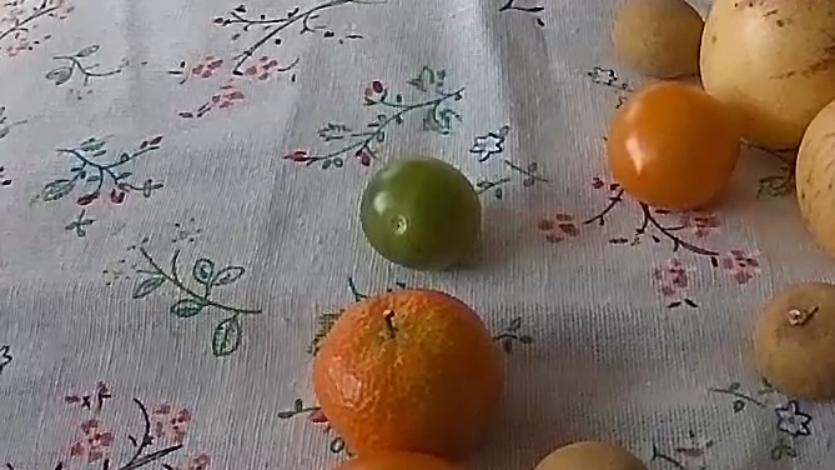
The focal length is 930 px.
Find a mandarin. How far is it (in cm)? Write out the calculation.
Pixel: (410, 374)
Edge pixels: (312, 366), (503, 379)
Apparent span = √((503 - 312)² + (379 - 366)²) = 191 px
Real span ≈ 3.8 cm
Depth = focal length · real span / apparent span = 930 · 3.8 / 191 = 18.5 cm
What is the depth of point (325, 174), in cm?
23.8
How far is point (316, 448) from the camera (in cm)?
19.6
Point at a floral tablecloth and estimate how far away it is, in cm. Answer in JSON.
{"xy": [221, 46], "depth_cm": 27.7}
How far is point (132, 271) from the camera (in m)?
0.22
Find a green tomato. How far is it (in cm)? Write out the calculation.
Pixel: (421, 210)
Edge pixels: (358, 214), (482, 214)
Apparent span = 482 - 358 = 124 px
Real span ≈ 2.8 cm
Depth = focal length · real span / apparent span = 930 · 2.8 / 124 = 21.0 cm
